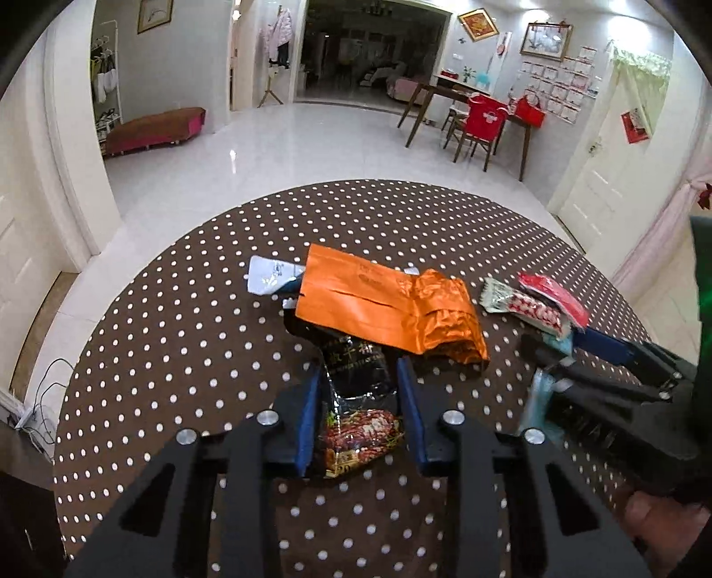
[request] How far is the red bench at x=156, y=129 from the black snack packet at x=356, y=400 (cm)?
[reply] 318.3 centimetres
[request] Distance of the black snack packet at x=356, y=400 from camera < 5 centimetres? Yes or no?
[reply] No
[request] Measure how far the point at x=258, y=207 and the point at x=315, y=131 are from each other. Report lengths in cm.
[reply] 281.5 centimetres
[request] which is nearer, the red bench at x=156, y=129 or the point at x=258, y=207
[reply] The point at x=258, y=207
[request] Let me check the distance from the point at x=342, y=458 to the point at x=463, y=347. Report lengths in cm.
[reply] 8.8 centimetres
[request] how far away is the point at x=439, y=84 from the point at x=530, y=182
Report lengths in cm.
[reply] 213.6 centimetres
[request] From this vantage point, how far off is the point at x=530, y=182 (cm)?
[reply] 254.4 centimetres
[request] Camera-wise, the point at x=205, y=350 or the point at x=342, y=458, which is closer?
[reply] The point at x=342, y=458
